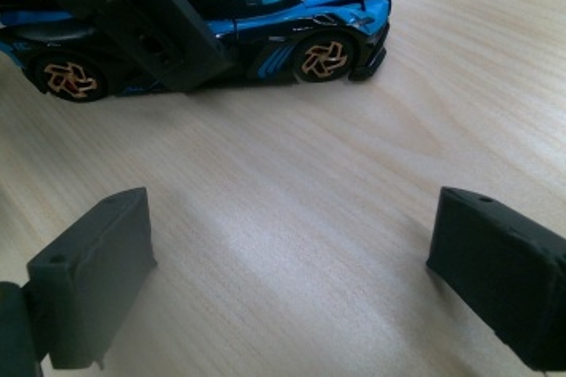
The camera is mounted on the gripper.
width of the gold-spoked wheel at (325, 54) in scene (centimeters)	2
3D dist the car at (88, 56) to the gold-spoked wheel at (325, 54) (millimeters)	81
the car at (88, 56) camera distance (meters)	0.11
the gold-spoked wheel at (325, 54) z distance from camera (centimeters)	12
